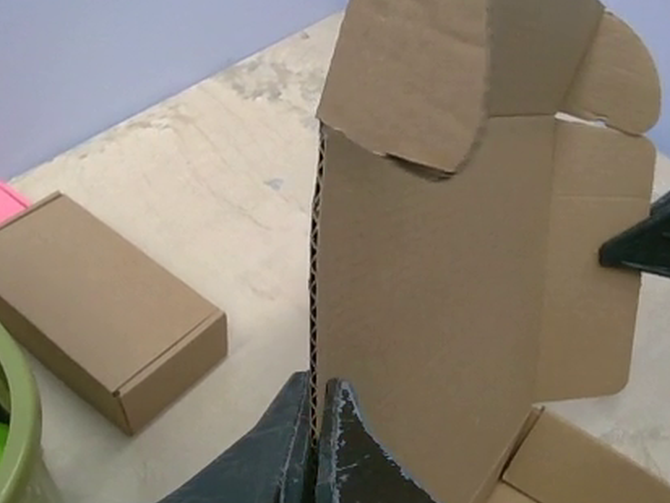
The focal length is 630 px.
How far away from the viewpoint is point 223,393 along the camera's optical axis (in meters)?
0.449

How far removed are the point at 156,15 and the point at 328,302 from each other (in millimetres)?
579

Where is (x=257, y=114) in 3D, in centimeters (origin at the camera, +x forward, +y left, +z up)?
(68.9, 8.3, 14.6)

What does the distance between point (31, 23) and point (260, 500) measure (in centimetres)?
56.3

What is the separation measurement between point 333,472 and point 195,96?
0.666 meters

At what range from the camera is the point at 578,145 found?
343 millimetres

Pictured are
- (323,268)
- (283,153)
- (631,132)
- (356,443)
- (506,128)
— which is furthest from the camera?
(283,153)

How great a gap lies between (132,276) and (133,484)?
141 millimetres

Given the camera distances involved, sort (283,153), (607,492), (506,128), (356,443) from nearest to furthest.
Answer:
(356,443)
(506,128)
(607,492)
(283,153)

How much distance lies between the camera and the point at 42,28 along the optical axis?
0.546 m

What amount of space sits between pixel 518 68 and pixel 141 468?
1.085 ft

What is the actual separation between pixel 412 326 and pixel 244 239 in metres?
0.386

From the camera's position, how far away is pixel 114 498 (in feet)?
1.280

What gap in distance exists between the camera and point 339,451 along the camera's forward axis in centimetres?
9.5

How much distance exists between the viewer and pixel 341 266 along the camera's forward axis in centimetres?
14.3

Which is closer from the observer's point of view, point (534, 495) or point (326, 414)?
point (326, 414)

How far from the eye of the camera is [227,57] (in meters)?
0.745

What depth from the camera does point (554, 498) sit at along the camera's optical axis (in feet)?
1.298

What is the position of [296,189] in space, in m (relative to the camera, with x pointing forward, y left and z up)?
(0.609, 0.037, 0.059)

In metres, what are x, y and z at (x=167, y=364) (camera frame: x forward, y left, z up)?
(0.411, 0.108, -0.073)

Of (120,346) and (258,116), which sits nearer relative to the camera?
(120,346)

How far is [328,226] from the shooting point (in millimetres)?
136

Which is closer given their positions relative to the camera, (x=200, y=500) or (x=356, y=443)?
(x=200, y=500)
